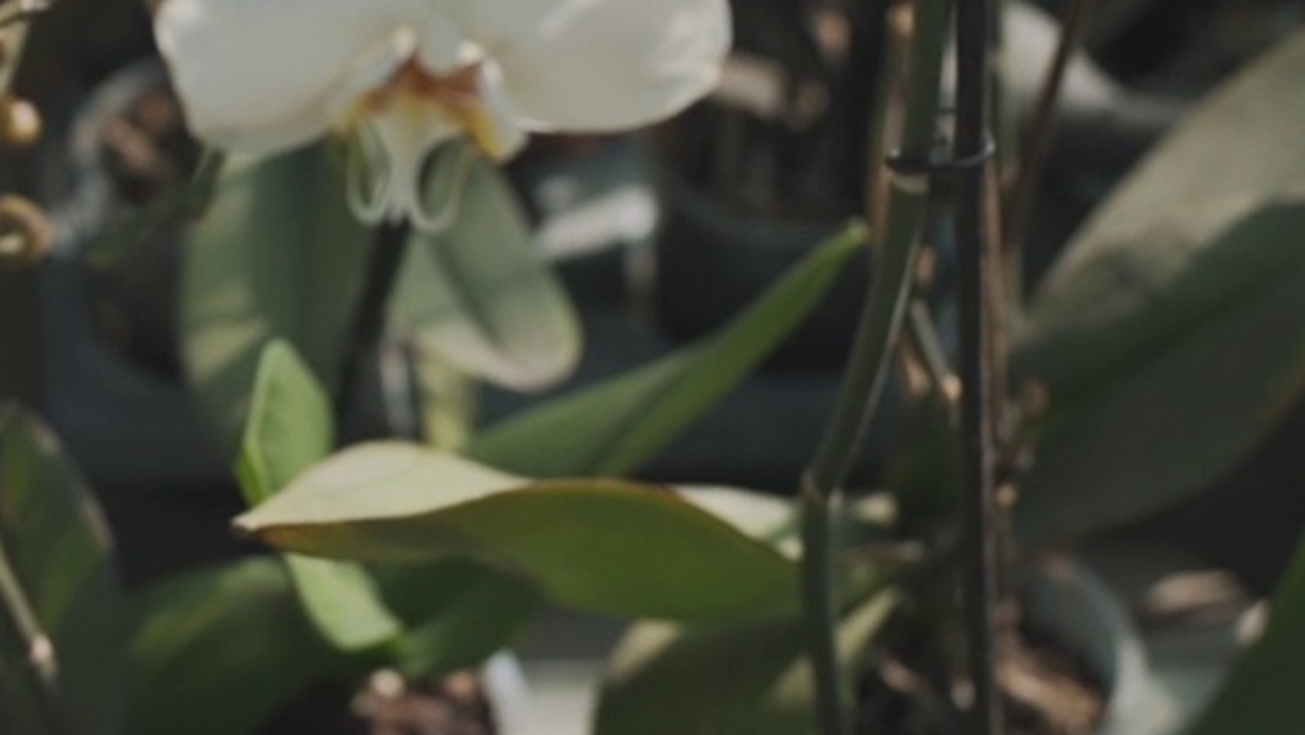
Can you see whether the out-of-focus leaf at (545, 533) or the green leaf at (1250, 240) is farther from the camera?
the green leaf
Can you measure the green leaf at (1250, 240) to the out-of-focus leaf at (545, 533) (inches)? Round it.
10 inches
